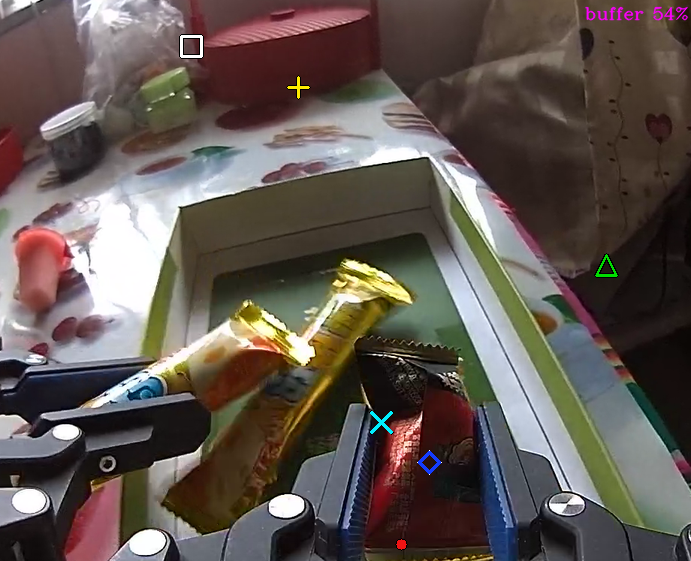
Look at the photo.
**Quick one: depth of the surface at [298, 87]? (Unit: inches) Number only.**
18.5

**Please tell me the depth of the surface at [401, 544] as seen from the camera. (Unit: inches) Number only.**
3.6

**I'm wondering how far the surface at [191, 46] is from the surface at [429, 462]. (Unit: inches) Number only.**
22.3

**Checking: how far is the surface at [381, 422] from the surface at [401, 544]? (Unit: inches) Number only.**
1.2

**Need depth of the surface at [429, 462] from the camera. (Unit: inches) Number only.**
3.9

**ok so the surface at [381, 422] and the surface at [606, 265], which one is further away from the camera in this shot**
surface at [606, 265]

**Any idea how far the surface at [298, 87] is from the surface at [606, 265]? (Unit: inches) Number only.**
17.6

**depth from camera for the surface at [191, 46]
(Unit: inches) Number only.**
19.8

